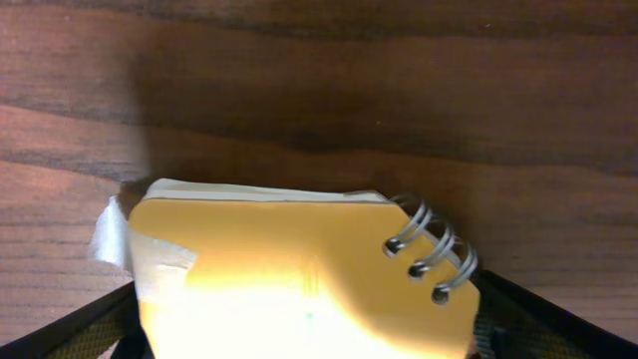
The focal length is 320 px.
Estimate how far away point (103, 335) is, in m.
0.07
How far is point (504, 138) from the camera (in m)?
0.08
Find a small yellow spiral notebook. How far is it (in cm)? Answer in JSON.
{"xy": [282, 273], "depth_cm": 7.1}
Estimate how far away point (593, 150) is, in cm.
8.0
